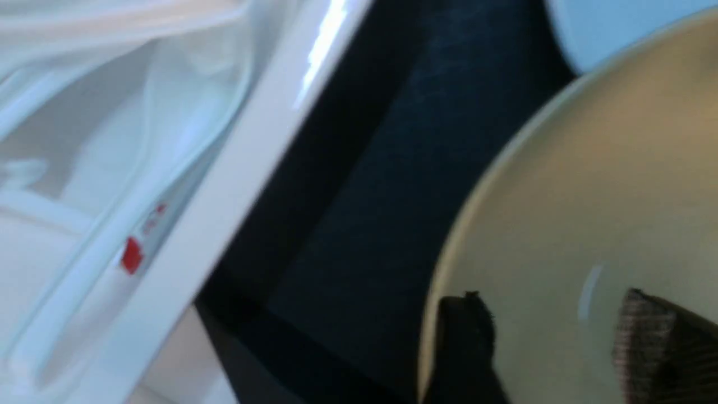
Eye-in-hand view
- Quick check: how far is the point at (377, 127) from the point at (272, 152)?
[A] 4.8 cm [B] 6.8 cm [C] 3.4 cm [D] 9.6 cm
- [D]
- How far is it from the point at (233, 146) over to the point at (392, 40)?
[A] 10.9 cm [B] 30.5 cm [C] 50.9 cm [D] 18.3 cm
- [A]
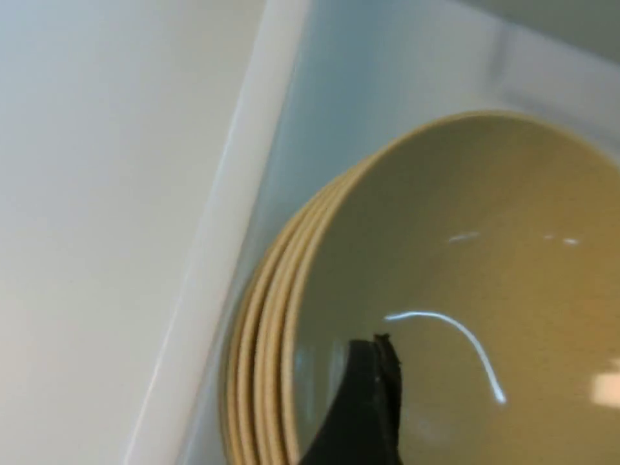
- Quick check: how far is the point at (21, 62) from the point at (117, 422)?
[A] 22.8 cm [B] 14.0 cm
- [A]
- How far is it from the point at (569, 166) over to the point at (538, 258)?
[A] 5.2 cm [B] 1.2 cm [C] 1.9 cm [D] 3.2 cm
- [A]
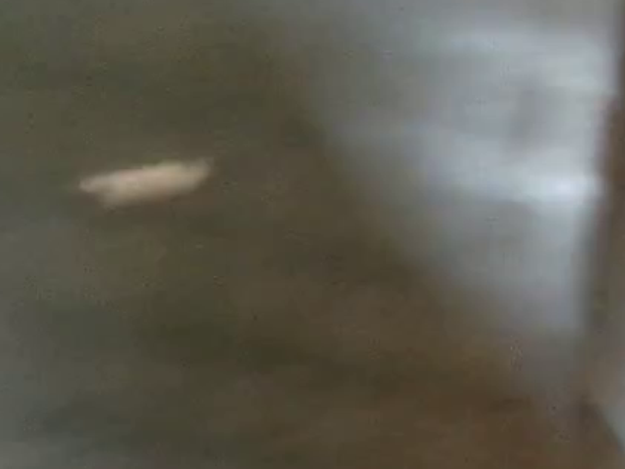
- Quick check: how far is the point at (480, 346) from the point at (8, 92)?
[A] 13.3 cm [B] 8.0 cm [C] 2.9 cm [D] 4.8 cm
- [D]
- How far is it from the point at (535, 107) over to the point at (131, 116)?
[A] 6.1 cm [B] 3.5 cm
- [B]
